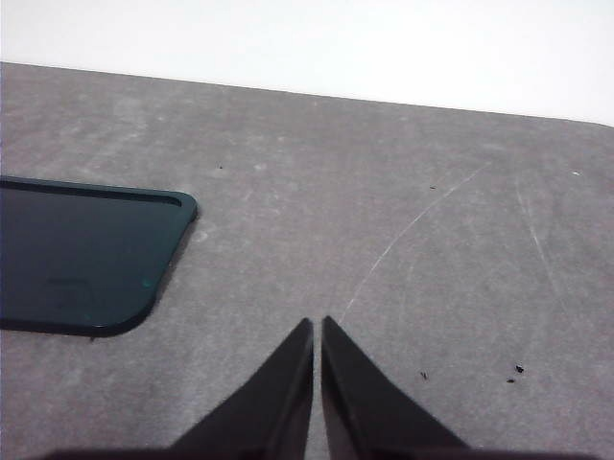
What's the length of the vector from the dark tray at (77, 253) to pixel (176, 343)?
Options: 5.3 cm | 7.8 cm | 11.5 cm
11.5 cm
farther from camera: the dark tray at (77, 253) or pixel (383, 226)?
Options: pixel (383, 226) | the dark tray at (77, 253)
pixel (383, 226)
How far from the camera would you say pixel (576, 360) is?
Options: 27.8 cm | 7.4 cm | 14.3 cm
27.8 cm
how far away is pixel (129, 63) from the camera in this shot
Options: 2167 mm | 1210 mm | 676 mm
676 mm
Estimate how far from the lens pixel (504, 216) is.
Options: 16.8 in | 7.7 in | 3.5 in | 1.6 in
16.8 in
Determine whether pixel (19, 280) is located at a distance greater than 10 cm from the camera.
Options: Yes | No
Yes
